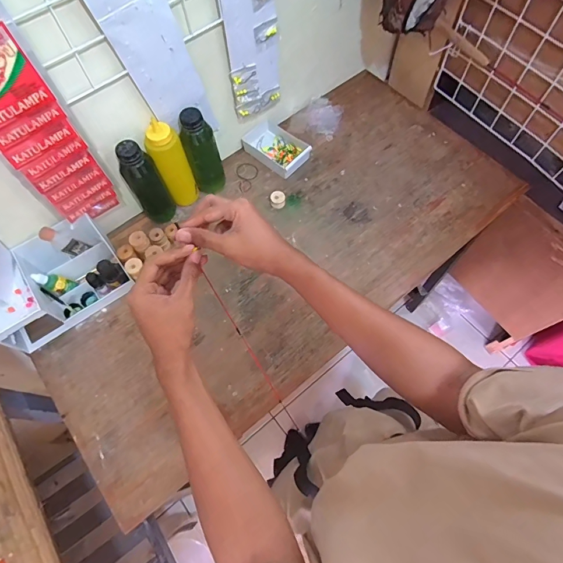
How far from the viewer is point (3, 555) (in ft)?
1.62

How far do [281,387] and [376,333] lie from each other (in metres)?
0.30

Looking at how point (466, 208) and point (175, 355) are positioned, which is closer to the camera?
point (175, 355)

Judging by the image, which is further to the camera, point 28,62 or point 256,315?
point 256,315

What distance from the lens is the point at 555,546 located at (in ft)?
0.66

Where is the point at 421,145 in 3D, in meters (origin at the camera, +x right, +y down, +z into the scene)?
(0.313, -0.303, 0.842)

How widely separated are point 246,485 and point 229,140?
2.299 ft

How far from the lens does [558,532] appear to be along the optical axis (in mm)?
206

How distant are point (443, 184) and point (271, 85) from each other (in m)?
0.41

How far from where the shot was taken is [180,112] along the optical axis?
67.2 centimetres

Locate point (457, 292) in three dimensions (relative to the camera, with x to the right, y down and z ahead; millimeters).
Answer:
(656, 42, 1403)

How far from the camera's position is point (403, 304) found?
145.2 centimetres

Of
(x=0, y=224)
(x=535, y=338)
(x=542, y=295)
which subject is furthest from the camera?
(x=535, y=338)

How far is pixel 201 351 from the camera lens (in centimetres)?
68.5

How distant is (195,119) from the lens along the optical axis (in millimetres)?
676

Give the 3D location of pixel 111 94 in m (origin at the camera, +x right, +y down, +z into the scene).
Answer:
(-0.263, -0.290, 0.583)

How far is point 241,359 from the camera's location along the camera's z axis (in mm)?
675

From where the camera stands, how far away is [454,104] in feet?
2.91

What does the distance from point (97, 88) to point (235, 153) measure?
13.35 inches

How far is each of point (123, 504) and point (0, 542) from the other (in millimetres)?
154

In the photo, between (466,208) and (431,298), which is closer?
(466,208)

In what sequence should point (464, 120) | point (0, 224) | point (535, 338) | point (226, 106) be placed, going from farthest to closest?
point (535, 338) → point (464, 120) → point (226, 106) → point (0, 224)

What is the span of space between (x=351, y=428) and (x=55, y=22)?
66.4 centimetres
